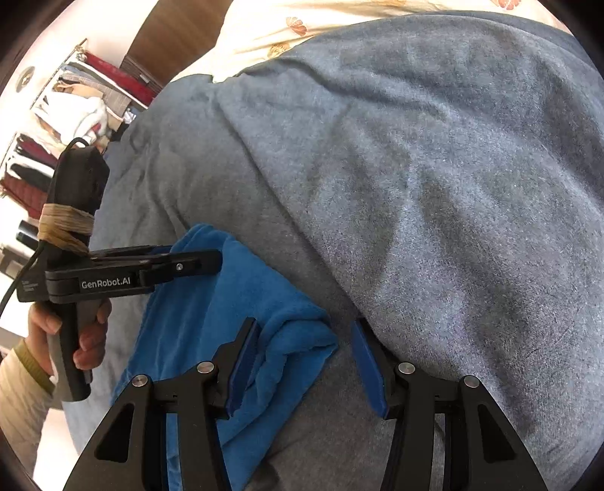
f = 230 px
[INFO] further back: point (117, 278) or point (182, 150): point (182, 150)
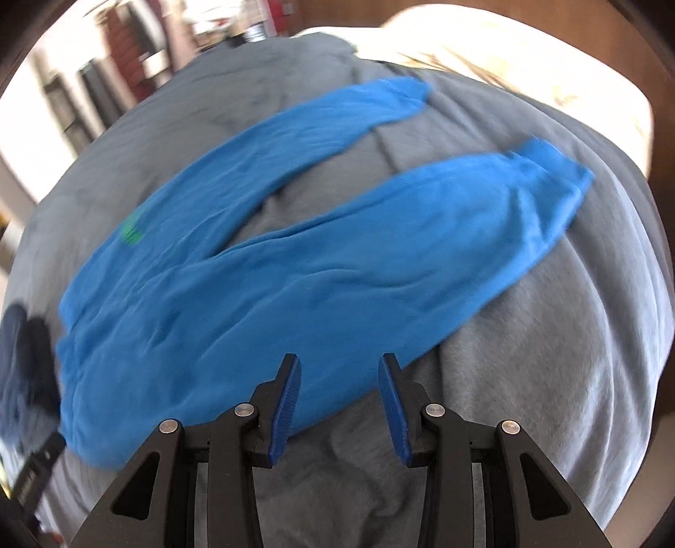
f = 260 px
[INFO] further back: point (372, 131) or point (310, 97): point (310, 97)
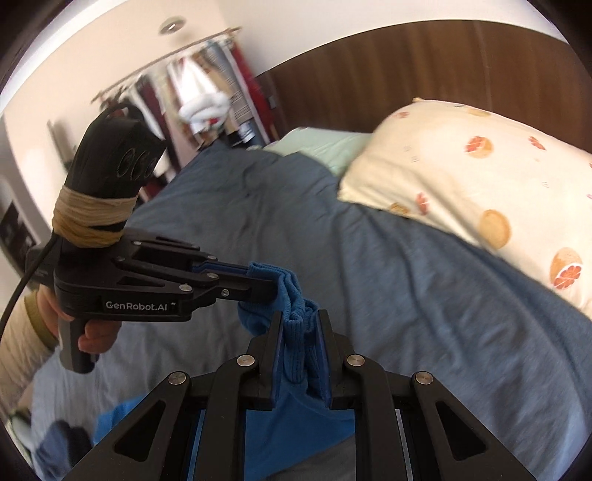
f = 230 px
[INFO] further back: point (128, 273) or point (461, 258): point (461, 258)
